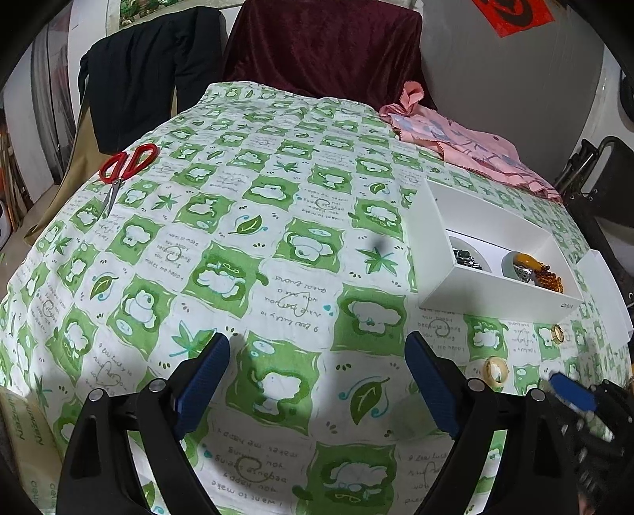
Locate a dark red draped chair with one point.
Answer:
(329, 48)

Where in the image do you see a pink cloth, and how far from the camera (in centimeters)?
(467, 143), 38.4 centimeters

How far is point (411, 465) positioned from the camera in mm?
89

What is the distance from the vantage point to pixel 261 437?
93 mm

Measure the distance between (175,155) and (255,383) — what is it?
27.4 centimetres

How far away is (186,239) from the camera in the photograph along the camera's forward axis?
6.25 inches

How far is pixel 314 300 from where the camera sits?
144 mm

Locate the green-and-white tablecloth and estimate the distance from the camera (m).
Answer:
[277, 237], 0.170 m

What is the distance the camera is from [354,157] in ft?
0.887

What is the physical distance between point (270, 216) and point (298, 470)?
0.555 feet

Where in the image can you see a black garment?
(146, 71)

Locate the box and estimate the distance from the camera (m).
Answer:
(487,285), 0.127 m

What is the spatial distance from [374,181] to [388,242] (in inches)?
3.56

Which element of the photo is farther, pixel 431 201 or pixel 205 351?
pixel 431 201

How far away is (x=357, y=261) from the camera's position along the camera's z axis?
0.548 ft

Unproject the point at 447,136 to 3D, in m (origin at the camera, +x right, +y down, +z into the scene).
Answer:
(0.255, -0.263, 0.379)

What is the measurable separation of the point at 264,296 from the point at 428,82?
792 mm

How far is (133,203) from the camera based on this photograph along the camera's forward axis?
0.580 feet

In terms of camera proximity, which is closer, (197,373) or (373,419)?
(197,373)

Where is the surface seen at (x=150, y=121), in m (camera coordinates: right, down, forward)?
(-0.521, -0.460, 0.516)

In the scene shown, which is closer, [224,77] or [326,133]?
[326,133]

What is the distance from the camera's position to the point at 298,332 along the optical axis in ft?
0.426
